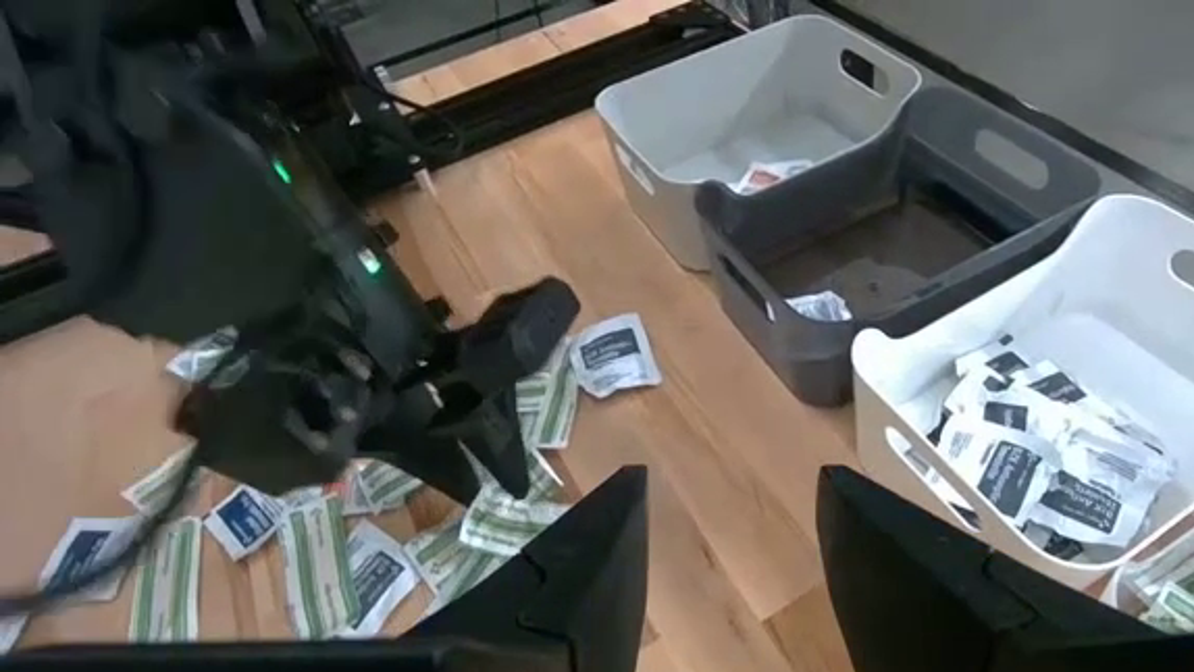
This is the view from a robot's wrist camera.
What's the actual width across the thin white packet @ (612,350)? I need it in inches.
Roughly 1.9 inches.
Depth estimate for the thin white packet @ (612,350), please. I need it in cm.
Roughly 42.3 centimetres from the viewpoint.
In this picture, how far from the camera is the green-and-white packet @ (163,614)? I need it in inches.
Somewhere near 13.7 inches.
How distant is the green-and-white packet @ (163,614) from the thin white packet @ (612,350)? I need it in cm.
Around 27.9 centimetres, point to point.
